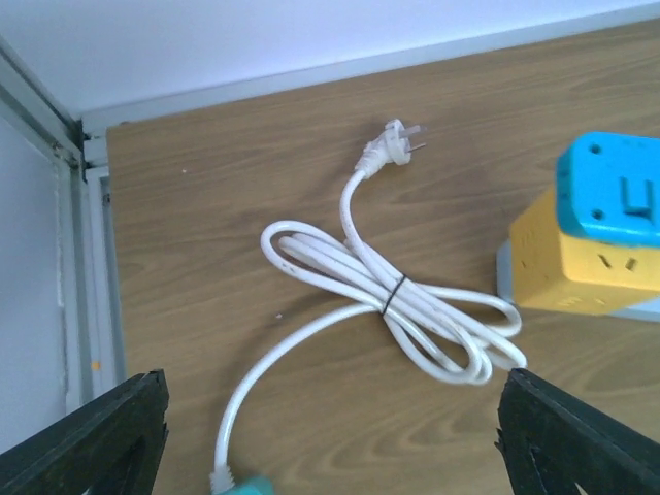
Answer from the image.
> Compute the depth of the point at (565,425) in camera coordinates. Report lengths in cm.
6.7 cm
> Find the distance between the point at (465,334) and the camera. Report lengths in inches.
9.8 in
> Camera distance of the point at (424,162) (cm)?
32.5 cm
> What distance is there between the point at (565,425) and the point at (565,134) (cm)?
33.9 cm
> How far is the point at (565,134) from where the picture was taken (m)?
0.338 m
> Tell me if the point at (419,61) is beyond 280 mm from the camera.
Yes
